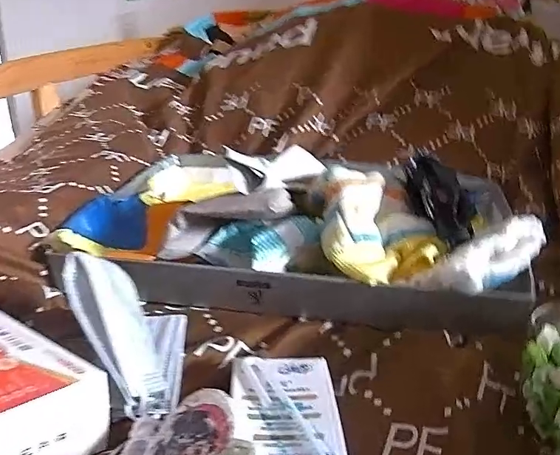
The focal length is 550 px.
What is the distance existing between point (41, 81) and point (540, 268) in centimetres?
77.2

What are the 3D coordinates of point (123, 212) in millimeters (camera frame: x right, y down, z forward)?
(-146, -17, 505)

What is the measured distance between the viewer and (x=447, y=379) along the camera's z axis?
28.7cm

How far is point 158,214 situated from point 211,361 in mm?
172

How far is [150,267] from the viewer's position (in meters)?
0.375

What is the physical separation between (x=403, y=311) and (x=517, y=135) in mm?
375

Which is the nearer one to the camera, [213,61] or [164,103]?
[164,103]

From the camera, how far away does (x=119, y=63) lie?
1.034 metres

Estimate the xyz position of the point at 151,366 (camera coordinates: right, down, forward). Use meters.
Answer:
(-0.065, 0.069, 0.264)

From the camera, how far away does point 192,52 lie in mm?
1077

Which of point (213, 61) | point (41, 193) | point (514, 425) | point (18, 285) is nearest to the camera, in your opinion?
point (514, 425)

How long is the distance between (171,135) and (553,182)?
17.61 inches

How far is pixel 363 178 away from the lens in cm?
38.5

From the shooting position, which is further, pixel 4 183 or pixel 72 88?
pixel 72 88

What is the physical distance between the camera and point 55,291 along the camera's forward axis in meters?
0.396

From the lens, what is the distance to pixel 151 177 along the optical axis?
1.851ft

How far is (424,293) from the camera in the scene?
1.075 ft

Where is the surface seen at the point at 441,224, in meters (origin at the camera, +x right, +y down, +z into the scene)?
(0.109, -0.005, 0.361)

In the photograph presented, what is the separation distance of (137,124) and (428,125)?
370mm

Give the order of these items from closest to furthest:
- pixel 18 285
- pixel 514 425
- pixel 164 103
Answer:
1. pixel 514 425
2. pixel 18 285
3. pixel 164 103

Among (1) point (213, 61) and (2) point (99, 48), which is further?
(2) point (99, 48)

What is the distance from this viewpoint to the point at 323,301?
35.1cm

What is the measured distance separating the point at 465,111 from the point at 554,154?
0.508 feet
